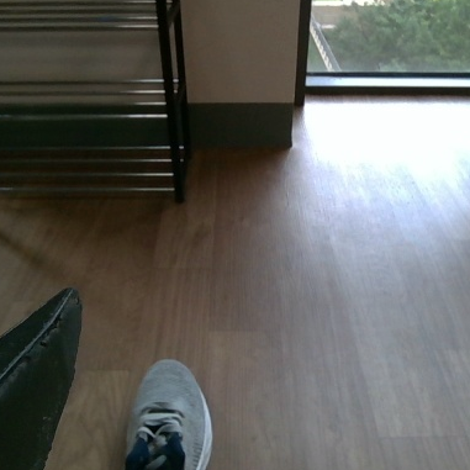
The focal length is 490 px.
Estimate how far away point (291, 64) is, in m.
1.139
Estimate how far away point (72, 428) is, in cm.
61.0
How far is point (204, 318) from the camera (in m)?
0.757
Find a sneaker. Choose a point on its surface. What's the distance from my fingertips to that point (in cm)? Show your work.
Where the fingertips would meet: at (284, 306), depth ≈ 10.0 cm
Sneaker: at (168, 431), depth ≈ 55.9 cm
Forward = object depth − fingertip depth = 55.9 − 10.0 = 45.9 cm
Right of the fingertips ≈ -9.6 cm
Down from the fingertips ≈ 24.7 cm
Total distance = √(forward² + right² + down²) = √(45.9² + (-9.6)² + 24.7²) = 53.0 cm
